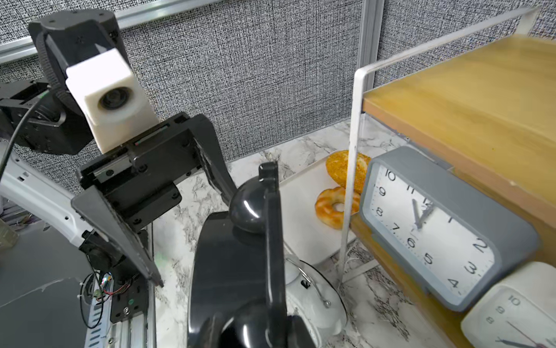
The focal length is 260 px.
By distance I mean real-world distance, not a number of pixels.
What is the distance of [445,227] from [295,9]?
25.08 inches

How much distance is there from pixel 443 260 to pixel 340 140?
0.554 meters

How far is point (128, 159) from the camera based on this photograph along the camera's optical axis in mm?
197

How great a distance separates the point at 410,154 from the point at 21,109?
1.361 ft

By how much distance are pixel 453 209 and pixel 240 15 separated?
2.059 ft

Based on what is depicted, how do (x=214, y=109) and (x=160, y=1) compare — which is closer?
(x=160, y=1)

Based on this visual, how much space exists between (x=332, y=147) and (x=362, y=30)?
325 millimetres

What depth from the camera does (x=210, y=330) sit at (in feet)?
0.244

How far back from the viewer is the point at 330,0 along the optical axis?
72.2 centimetres

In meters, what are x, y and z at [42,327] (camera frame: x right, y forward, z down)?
(-0.468, 0.454, 0.285)

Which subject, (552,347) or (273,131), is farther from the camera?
(273,131)

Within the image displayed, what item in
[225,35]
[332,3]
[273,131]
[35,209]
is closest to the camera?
[35,209]

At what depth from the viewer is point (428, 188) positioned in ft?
0.858

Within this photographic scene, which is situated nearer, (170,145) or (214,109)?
(170,145)

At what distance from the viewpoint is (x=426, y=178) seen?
0.273 meters

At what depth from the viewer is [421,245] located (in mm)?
296

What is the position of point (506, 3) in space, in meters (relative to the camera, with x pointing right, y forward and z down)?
(0.402, 0.517, -0.280)

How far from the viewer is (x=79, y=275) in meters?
0.535

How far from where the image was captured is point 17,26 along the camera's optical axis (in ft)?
1.628

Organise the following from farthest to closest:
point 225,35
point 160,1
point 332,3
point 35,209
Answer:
point 332,3
point 225,35
point 160,1
point 35,209

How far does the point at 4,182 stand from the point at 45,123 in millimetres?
239

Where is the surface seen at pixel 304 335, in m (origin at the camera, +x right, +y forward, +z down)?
(0.008, 0.075, 0.045)

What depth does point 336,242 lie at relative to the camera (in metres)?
0.542
